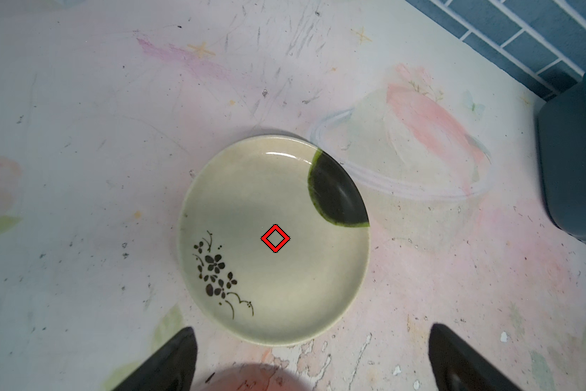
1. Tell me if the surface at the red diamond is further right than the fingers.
no
